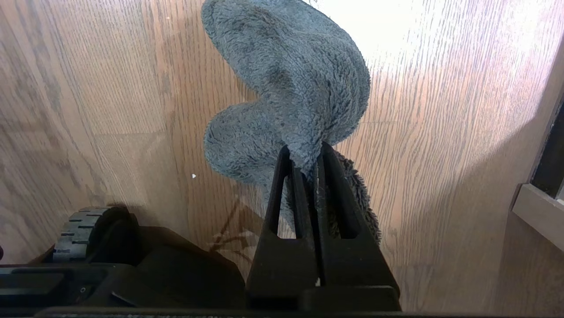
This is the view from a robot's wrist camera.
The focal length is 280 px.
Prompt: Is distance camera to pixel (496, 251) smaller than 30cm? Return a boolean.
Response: false

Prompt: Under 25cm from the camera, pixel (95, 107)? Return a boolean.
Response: false

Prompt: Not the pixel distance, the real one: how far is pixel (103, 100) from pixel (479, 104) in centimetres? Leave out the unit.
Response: 60.7

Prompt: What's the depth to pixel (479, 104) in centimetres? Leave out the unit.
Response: 45.0

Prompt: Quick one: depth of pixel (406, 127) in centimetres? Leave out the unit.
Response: 47.0

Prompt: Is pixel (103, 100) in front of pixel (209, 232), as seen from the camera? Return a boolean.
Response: true

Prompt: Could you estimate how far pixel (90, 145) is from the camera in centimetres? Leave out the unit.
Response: 49.0

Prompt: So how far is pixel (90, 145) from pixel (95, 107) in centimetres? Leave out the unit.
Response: 7.2

